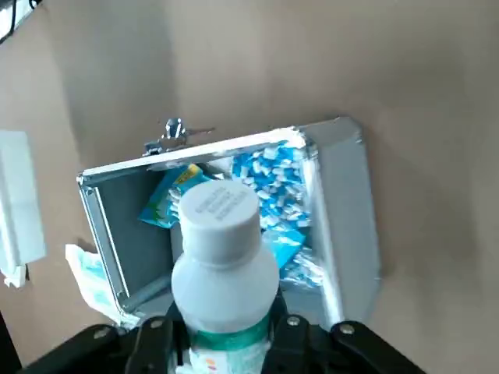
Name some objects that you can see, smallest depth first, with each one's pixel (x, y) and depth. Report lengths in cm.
1. blue snack packet: [284, 245]; 29.1 cm
2. blue snack packet: [161, 209]; 34.5 cm
3. white tissue pack: [87, 268]; 57.3 cm

